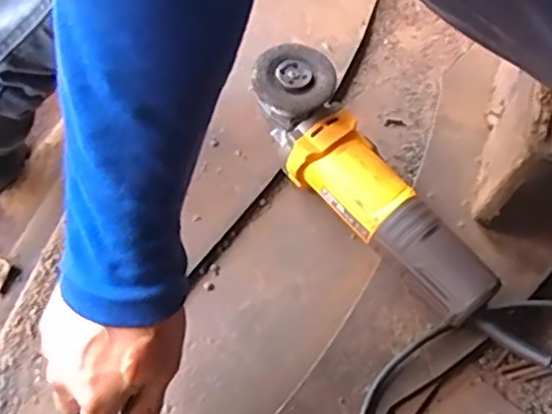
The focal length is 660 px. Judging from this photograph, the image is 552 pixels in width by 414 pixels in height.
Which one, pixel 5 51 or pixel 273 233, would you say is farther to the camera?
pixel 273 233

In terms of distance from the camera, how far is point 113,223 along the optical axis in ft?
1.188

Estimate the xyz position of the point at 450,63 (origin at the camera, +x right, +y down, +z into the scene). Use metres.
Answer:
(0.186, -0.152, 0.705)

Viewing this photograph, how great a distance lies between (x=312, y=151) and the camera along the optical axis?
0.565 metres

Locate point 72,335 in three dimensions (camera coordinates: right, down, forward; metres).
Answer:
(-0.123, 0.078, 0.398)

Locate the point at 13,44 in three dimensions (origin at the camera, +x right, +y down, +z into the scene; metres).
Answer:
(-0.188, -0.117, 0.474)

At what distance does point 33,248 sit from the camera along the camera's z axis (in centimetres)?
57.3

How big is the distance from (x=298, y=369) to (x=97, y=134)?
0.281 m

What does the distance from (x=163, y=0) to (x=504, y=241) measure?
0.419 m

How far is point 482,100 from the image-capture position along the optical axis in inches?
27.01

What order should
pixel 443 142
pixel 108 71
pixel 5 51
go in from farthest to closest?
pixel 443 142 → pixel 5 51 → pixel 108 71

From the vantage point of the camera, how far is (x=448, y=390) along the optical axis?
55.0 centimetres

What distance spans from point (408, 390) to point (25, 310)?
31.5 cm

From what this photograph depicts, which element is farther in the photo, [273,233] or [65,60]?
[273,233]

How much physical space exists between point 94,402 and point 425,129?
1.399ft

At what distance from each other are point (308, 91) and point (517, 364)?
29.7 cm

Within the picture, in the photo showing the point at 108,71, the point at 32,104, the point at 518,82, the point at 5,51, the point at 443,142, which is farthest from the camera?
the point at 443,142

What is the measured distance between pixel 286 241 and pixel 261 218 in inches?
1.24

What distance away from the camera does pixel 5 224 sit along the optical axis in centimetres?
59.8

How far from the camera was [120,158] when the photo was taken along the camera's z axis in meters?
0.344

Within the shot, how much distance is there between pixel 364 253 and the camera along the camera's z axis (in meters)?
0.597

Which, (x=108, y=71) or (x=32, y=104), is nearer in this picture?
(x=108, y=71)

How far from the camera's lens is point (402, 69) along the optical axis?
0.707 meters
